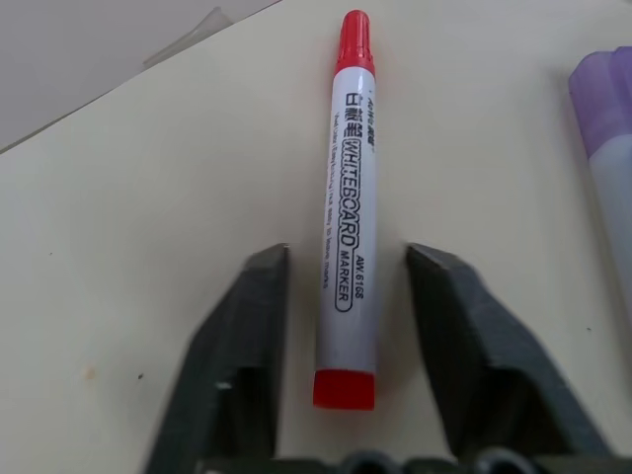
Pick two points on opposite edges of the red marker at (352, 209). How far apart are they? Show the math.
True size ≈ 1.4 cm
Edge pixels: (325, 208), (375, 211)
Size in the image = √((375 - 325)² + (211 - 208)²) = 50 px
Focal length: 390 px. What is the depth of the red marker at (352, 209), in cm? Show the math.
Distance = focal length · true size / size in the image = 390 · 1.4 / 50 = 10.9 cm
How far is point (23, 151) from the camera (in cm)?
12.5
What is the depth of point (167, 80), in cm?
13.6
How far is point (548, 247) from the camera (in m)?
0.101
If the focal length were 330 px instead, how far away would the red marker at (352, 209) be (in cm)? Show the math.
Distance = focal length · true size / size in the image = 330 · 1.4 / 50 = 9.2 cm
